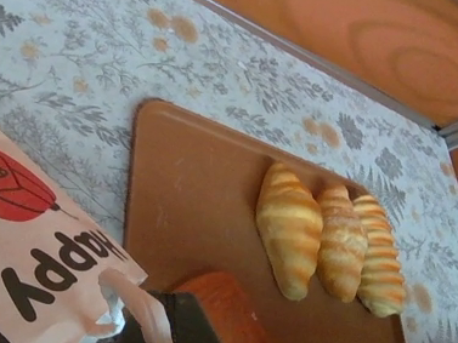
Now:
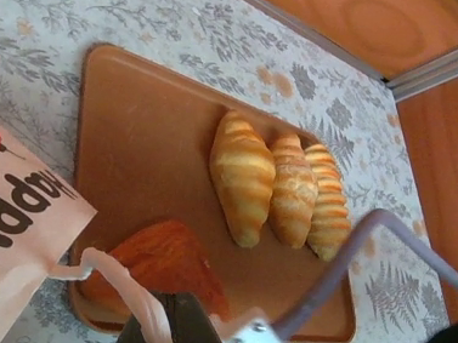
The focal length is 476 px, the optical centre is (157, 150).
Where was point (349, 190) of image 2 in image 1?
[401, 243]
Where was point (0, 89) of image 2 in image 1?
[57, 143]
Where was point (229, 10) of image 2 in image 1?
[274, 63]
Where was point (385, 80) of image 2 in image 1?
[437, 128]
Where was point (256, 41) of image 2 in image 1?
[302, 93]
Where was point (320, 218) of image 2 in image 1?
[370, 272]
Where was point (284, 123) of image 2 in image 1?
[332, 173]
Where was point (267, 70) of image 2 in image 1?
[314, 121]
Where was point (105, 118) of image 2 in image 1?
[154, 170]
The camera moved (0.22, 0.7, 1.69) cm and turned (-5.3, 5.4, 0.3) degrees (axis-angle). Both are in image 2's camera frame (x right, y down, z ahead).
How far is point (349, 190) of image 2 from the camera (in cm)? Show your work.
In image 1: (401, 243)
Lens distortion: small
Without the rotation = (401, 243) rotated by (5.3, -5.4, -0.3) degrees = (344, 194)
Shift in x = 344 - 349 = -5 px, too small to triangulate
Depth ~ 68.2 cm
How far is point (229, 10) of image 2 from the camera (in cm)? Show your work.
In image 1: (274, 63)
Lens distortion: small
Without the rotation = (274, 63) rotated by (5.3, -5.4, -0.3) degrees = (229, 18)
Shift in y = 18 - 10 = 8 px, too small to triangulate
Depth ~ 65.0 cm
